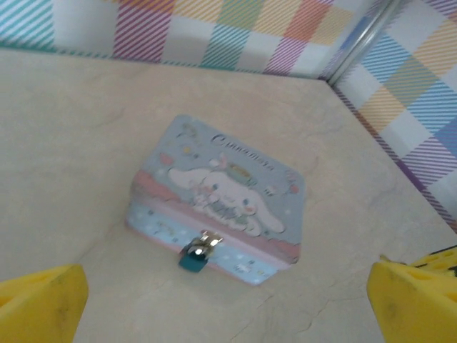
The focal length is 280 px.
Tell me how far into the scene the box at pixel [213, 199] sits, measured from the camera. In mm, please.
Depth: 271 mm.

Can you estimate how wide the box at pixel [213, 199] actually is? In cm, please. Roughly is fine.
Best guess: 17 cm.

